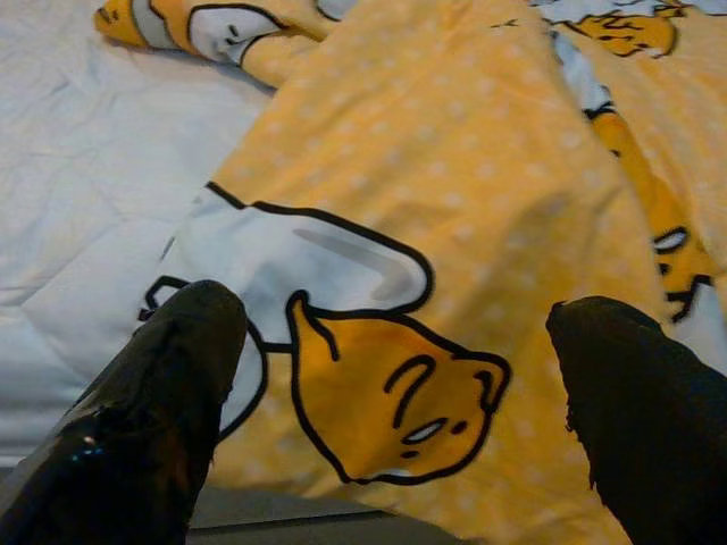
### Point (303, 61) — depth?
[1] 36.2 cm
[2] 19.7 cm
1

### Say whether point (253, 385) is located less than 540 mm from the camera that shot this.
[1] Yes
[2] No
1

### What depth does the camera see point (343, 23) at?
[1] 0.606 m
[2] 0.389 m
2

